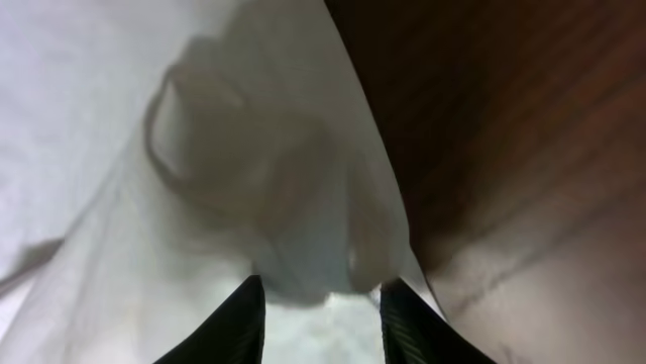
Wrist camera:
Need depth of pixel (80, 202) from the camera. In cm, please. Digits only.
13.0
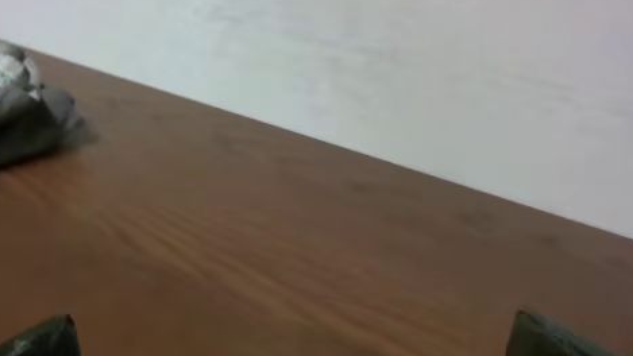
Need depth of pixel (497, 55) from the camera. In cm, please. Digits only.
54.0
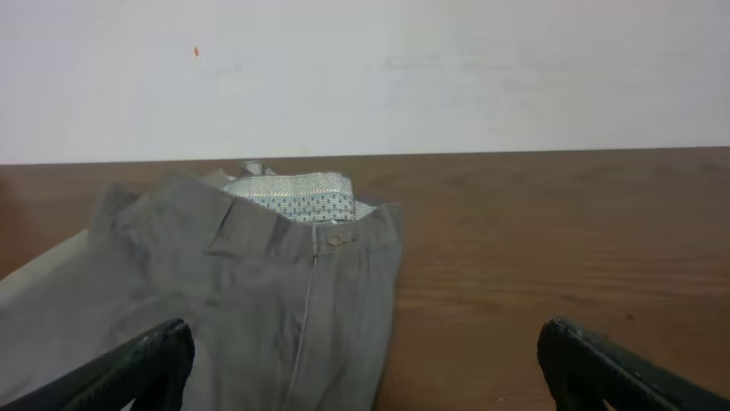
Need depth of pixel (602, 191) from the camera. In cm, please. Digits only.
52.5
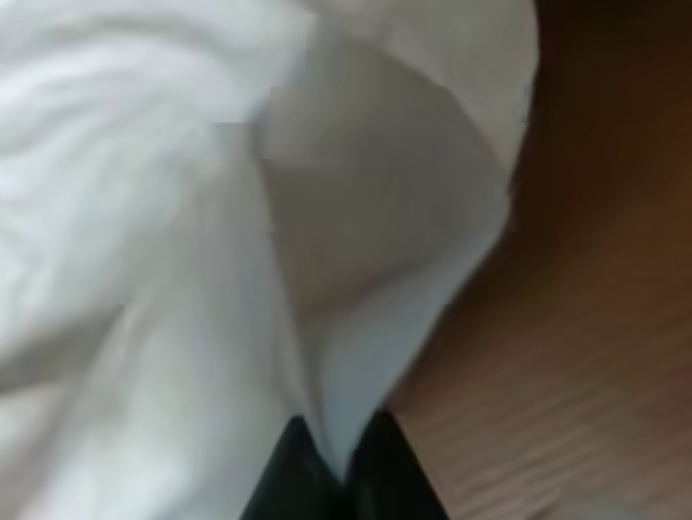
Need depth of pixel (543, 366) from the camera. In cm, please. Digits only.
22.3
